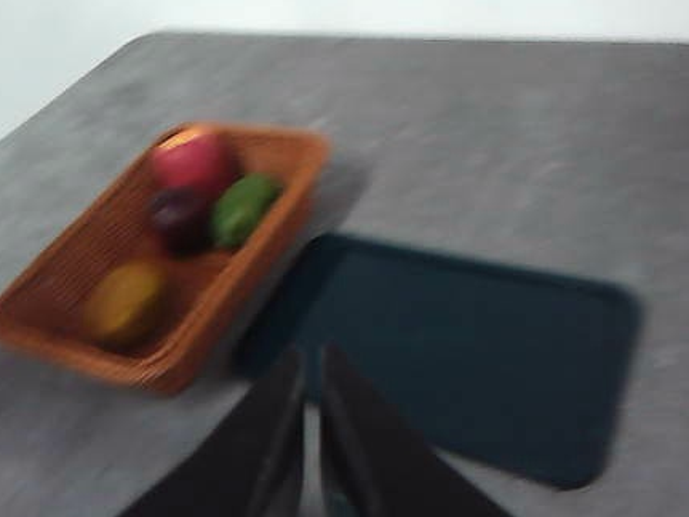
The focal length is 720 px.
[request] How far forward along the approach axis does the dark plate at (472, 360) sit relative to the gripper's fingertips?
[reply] 31.8 centimetres.
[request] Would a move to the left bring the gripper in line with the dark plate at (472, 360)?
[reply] No.
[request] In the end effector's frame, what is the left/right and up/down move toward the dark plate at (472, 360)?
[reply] 11.3 centimetres to the right and 21.4 centimetres down.
